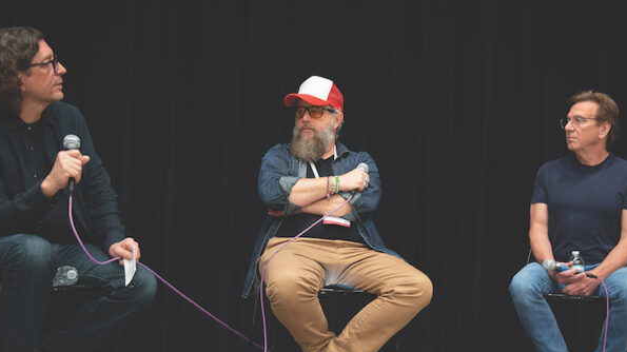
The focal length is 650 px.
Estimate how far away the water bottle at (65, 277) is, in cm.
226.2
